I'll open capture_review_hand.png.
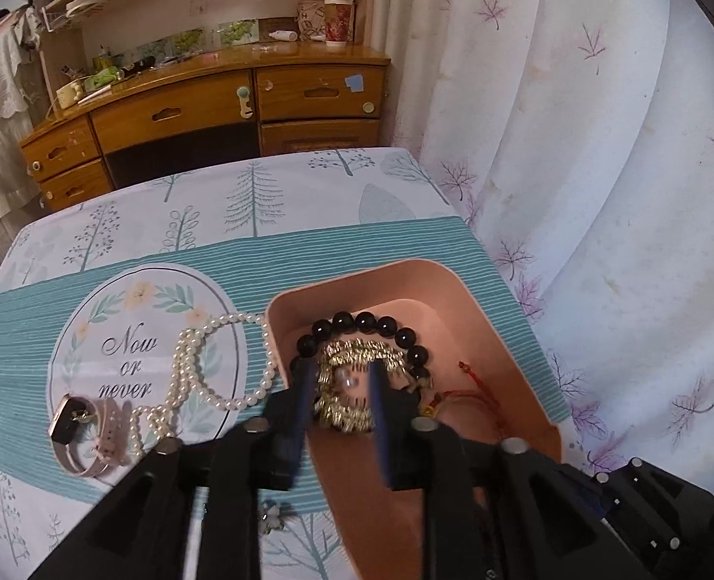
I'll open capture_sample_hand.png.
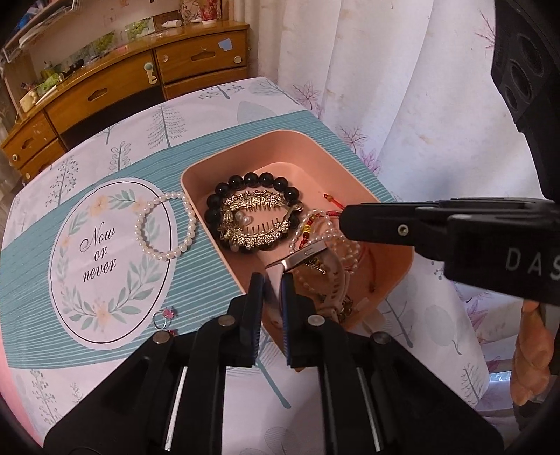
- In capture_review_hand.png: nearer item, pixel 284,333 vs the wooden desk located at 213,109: pixel 284,333
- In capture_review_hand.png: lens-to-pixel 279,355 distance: 6.2 in
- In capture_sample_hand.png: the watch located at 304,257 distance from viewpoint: 4.8 in
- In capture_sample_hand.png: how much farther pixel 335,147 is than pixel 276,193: 1.9 in
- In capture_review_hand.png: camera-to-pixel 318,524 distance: 5.5 in
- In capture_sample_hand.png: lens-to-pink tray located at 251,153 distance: 8.3 in
